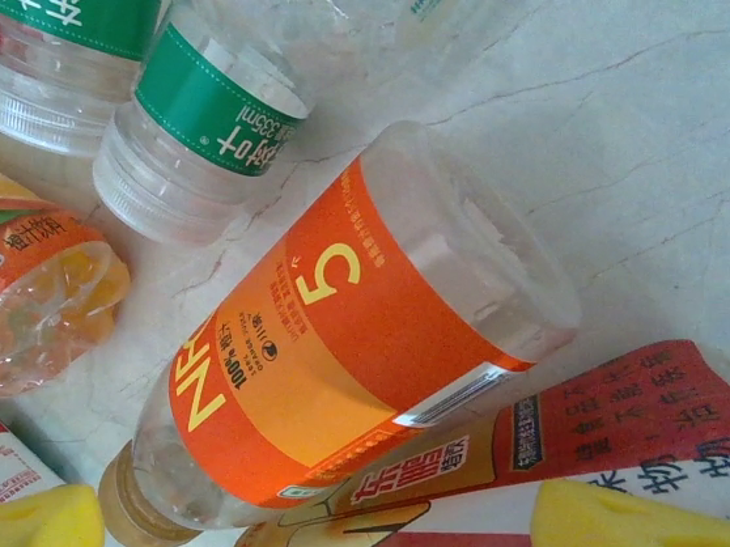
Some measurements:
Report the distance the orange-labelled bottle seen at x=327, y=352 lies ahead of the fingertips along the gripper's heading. Approx. 1.7 centimeters
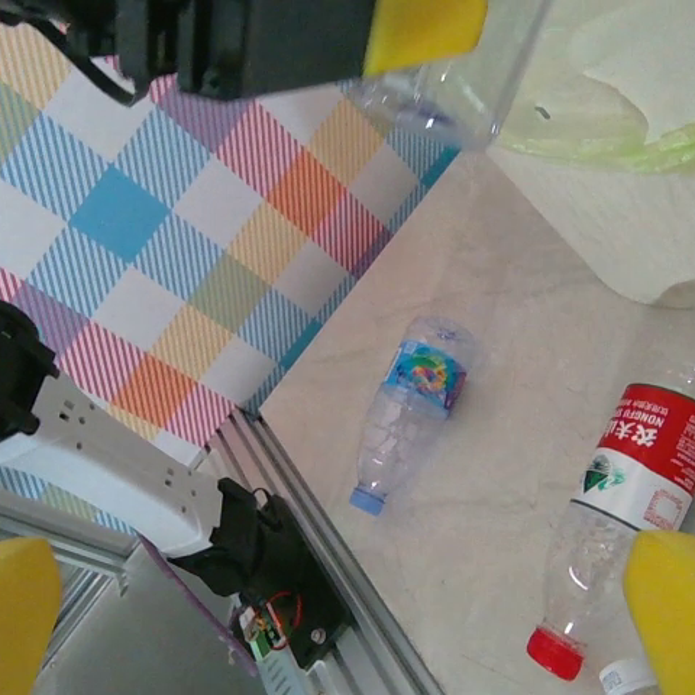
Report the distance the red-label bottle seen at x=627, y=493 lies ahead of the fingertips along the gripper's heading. Approx. 20.7 centimeters
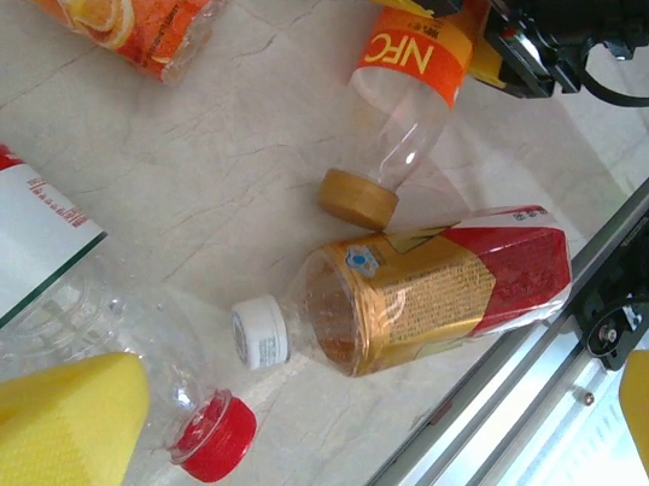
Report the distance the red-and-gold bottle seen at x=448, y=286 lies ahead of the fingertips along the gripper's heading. Approx. 11.5 centimeters
